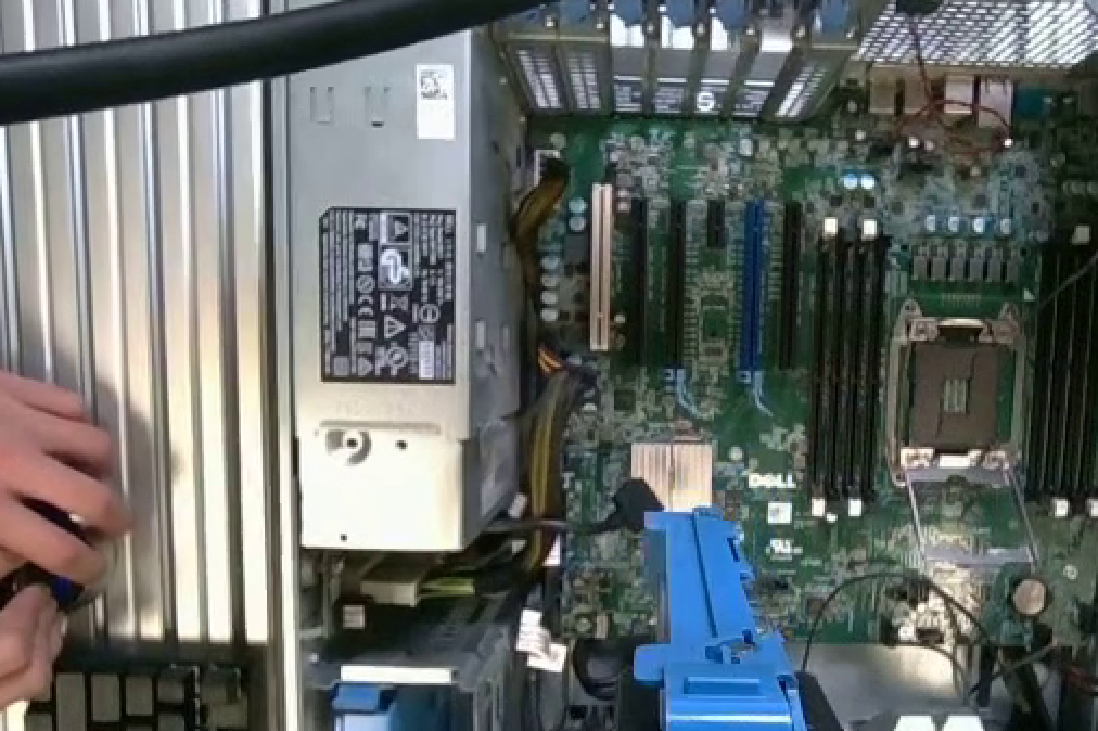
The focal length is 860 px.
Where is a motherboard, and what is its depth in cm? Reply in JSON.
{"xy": [830, 315], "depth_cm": 46.9}
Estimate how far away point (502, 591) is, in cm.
41.8
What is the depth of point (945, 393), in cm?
47.7
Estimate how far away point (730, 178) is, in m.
0.46
